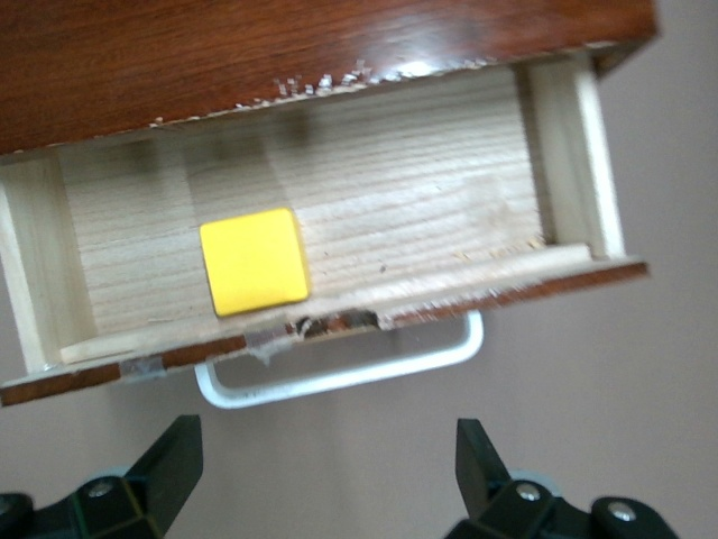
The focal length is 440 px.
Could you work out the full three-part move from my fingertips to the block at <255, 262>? 4.4cm left, 5.7cm up and 7.1cm forward in the hand's frame.
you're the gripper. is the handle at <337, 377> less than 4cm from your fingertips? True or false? False.
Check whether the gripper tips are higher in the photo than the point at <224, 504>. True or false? True.
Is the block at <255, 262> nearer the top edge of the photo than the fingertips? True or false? True.
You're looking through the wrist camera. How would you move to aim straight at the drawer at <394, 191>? Move the gripper 3.3cm right and 9.7cm up.
